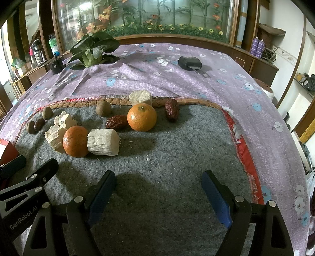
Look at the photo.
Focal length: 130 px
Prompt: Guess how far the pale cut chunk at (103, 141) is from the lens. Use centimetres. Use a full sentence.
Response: The depth of the pale cut chunk at (103, 141) is 11.3 cm.

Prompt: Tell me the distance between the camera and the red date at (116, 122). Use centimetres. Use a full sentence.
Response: The estimated depth of the red date at (116, 122) from the camera is 14.4 cm.

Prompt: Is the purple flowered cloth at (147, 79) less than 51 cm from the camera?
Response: Yep.

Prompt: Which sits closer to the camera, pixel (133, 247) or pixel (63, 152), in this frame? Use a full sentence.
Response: Looking at pixel (133, 247) and pixel (63, 152), what sits nearer the lens is pixel (133, 247).

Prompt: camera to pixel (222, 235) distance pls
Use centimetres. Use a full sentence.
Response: Pixel (222, 235) appears at a camera distance of 7.0 cm.

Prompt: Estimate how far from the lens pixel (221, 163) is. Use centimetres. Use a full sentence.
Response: In camera coordinates, pixel (221, 163) has a depth of 11.9 cm.

